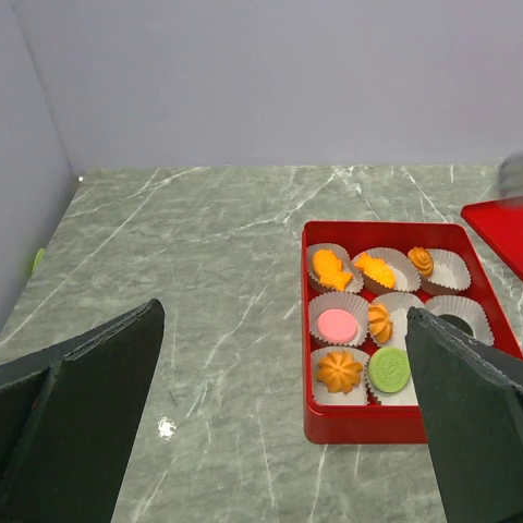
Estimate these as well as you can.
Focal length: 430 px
Lateral avoidance of the red box seen at (x=329, y=424): which direction should the gripper move?
1. left
2. right
Answer:
1. left
Please indicate whether the pink cookie is to the right or left of the gripper jaws in the image.
1. right
2. left
Answer:
1. right
